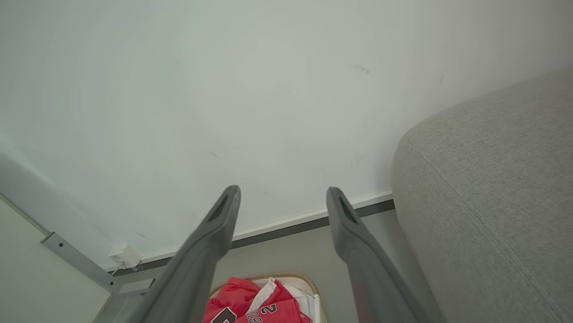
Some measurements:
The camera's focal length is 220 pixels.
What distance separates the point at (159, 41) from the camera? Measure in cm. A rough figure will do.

47

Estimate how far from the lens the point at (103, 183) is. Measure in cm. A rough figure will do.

71

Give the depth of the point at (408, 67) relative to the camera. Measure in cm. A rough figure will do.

47

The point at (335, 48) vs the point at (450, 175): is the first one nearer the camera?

nope

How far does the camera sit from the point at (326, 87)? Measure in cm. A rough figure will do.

50

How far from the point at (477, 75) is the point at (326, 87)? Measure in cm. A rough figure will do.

33

